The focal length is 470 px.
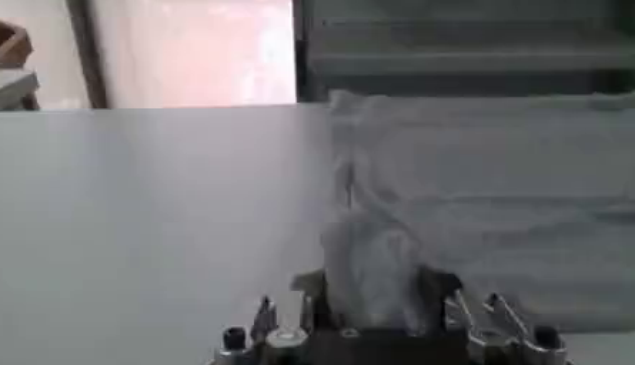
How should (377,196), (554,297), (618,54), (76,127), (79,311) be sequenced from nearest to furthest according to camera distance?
(554,297)
(79,311)
(377,196)
(76,127)
(618,54)

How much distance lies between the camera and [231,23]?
4.955ft

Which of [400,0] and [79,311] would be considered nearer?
[79,311]

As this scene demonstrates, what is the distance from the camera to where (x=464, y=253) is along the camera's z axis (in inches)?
9.26

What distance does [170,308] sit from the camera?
228mm

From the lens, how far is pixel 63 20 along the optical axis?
1.532m

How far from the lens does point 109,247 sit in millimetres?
272

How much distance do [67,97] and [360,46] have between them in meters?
1.116

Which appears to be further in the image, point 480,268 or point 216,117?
point 216,117

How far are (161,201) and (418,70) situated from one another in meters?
0.792

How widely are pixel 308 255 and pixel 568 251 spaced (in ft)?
0.441

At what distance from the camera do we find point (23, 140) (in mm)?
414

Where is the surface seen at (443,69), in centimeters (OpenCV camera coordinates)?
(27.3, -24.6, 99.6)

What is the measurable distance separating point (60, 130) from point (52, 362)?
292 millimetres

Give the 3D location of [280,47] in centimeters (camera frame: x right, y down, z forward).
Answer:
(-12.0, -44.5, 154.6)

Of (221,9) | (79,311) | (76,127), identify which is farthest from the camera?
(221,9)

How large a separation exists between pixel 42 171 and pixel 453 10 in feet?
3.981

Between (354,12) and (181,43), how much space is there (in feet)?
1.983

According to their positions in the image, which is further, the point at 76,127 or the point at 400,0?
the point at 400,0

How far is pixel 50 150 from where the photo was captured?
39.4 centimetres

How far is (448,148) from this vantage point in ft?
1.200

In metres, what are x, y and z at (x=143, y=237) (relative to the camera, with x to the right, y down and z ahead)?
(-0.101, 0.032, 0.280)

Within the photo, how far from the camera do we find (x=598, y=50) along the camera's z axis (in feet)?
3.339
